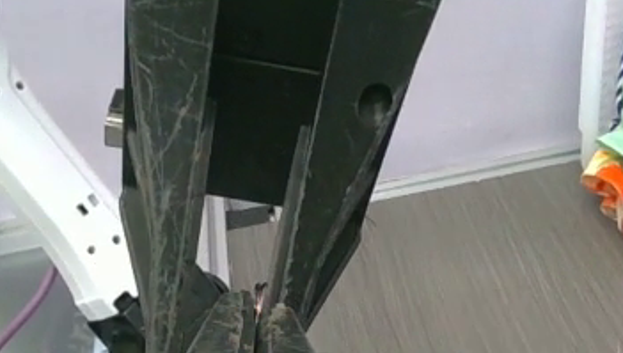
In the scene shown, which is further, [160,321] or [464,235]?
[464,235]

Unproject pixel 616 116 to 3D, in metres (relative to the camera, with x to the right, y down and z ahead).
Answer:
(0.287, -0.056, 0.744)

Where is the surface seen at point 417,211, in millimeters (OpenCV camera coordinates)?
(103, 36, 759)

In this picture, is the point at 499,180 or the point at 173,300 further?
the point at 499,180

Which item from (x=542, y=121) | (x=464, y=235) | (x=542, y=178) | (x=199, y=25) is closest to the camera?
(x=199, y=25)

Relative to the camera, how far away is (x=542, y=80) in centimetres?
83.4

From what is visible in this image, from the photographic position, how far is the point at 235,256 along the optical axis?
0.747m

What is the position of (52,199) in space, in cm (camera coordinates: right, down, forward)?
(-16.3, 1.5, 47.6)

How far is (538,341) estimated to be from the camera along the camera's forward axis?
0.610m

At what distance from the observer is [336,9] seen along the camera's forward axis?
18.0 centimetres

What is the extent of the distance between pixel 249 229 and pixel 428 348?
0.781 ft

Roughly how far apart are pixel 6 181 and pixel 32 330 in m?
0.279

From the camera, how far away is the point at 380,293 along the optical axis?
678mm

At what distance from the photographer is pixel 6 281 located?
76.3 centimetres

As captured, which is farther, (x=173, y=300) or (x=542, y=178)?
(x=542, y=178)

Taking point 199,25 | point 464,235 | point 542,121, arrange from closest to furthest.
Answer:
point 199,25, point 464,235, point 542,121

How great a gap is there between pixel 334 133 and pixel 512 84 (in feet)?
2.291

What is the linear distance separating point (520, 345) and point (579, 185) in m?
0.213

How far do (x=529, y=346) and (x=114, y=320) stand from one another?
325mm

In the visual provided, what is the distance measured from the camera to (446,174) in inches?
32.10

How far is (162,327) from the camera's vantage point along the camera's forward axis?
164mm

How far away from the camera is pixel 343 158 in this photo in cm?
17.0

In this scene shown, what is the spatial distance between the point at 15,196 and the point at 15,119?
0.157 ft
